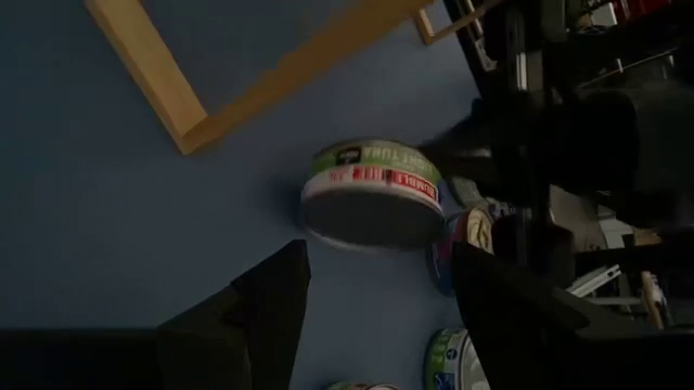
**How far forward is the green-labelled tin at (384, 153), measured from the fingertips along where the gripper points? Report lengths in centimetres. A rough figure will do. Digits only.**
9

